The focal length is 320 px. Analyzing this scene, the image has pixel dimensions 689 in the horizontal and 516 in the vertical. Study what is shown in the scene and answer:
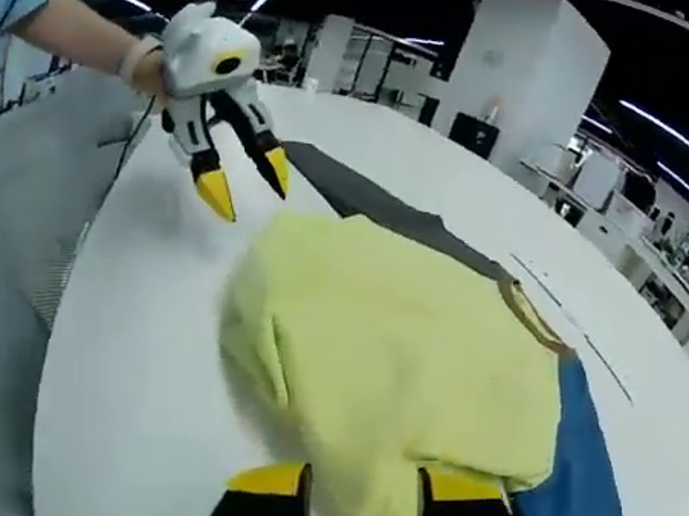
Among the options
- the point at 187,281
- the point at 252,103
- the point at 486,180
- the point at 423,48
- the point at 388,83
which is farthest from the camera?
the point at 388,83

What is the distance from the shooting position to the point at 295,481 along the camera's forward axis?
8.1 centimetres

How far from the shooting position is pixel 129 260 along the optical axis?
23.2 cm

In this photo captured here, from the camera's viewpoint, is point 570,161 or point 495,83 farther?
point 495,83

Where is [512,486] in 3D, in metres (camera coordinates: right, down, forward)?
(0.108, 0.141, 0.146)

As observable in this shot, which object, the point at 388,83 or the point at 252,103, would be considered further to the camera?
the point at 388,83

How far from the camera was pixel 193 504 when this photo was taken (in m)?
0.107

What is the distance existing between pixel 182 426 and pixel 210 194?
0.184 m

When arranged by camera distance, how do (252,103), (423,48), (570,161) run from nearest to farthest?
(252,103) → (570,161) → (423,48)

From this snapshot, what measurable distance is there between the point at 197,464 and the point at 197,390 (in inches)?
1.81

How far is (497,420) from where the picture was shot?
6.92 inches

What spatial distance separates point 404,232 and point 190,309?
0.262 meters

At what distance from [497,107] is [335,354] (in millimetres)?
2950

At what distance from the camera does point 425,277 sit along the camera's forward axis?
31.2 centimetres

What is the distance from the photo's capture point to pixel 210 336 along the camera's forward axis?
195mm

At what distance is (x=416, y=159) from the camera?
76.8cm

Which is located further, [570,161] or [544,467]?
[570,161]

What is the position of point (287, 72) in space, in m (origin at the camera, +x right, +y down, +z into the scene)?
(-0.950, -3.148, 4.708)

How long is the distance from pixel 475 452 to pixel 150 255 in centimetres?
28.6

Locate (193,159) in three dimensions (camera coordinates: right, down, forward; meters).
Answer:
(-0.129, -0.089, 0.248)

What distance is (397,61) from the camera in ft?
18.002

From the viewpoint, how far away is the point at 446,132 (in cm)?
297.7

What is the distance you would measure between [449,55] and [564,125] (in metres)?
1.376
